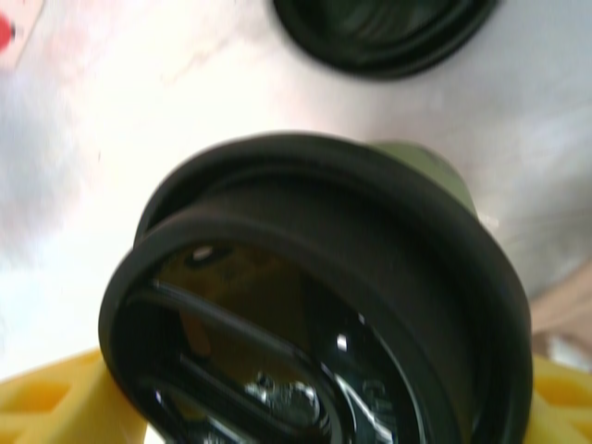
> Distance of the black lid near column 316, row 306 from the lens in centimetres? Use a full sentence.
The black lid near column 316, row 306 has a depth from the camera of 6.2 cm.
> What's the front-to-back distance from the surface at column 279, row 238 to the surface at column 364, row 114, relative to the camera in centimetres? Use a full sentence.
Taking the surface at column 279, row 238 as the reference, the surface at column 364, row 114 is farther away by 11.7 cm.
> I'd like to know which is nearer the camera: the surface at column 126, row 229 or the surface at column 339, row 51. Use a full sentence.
Comparing the surface at column 126, row 229 with the surface at column 339, row 51, the nearer to the camera is the surface at column 339, row 51.
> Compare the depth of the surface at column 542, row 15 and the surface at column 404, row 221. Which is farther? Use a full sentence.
Ranking the surface at column 542, row 15 and the surface at column 404, row 221 by depth, the farther comes out as the surface at column 542, row 15.
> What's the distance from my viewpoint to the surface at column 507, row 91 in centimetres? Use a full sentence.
The distance between the lens and the surface at column 507, row 91 is 14.6 cm.
